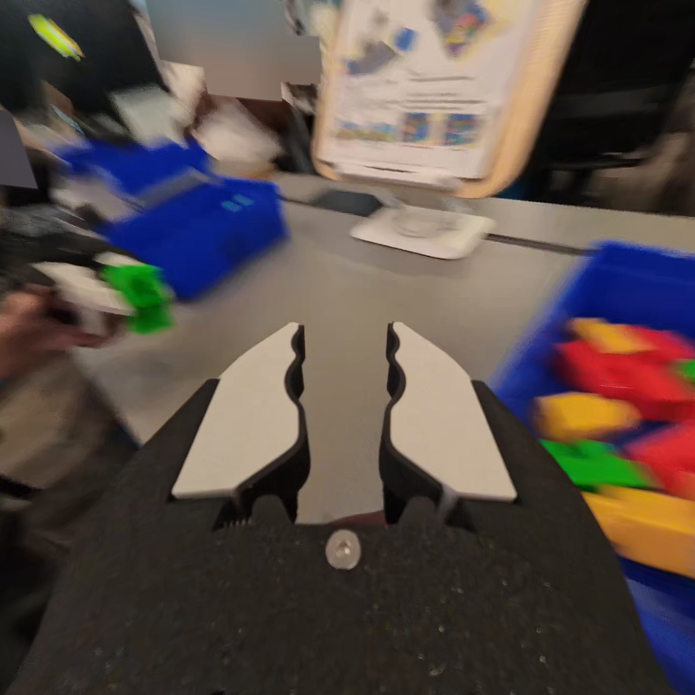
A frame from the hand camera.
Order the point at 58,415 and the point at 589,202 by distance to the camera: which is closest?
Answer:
the point at 58,415
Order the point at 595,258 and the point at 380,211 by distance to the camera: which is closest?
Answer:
the point at 595,258
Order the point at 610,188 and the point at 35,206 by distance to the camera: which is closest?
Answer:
the point at 35,206
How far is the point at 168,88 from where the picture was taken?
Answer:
~3.22 meters
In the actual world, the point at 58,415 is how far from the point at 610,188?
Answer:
~3.62 meters
